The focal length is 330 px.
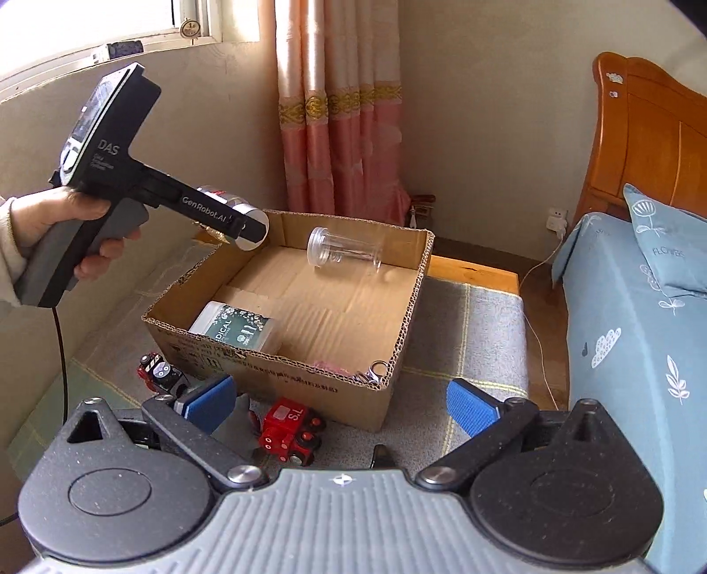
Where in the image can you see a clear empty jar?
(345, 254)

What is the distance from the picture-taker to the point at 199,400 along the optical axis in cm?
9.9

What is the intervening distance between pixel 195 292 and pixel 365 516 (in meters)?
0.372

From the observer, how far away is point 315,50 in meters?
0.516

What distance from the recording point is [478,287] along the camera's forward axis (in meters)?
0.430

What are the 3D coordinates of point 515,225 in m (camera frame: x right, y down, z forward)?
(0.740, -0.329, 1.247)

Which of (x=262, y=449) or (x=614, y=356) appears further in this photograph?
(x=614, y=356)

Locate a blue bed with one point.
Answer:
(641,331)

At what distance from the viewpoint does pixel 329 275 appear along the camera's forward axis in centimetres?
43.9

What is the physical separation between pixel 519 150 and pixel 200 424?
53.26 inches

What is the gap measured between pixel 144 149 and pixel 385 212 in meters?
0.819

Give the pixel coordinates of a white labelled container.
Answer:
(239, 329)

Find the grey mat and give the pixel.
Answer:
(477, 336)

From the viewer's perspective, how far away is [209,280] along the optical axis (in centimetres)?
39.0

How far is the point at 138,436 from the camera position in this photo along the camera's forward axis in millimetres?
79

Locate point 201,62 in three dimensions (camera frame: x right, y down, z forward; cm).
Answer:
(-25.2, -43.0, 43.2)

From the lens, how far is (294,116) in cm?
62.2

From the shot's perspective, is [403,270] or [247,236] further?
[403,270]

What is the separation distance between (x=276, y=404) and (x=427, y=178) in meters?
1.240

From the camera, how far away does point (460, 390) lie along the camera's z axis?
120 millimetres

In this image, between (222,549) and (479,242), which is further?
(479,242)
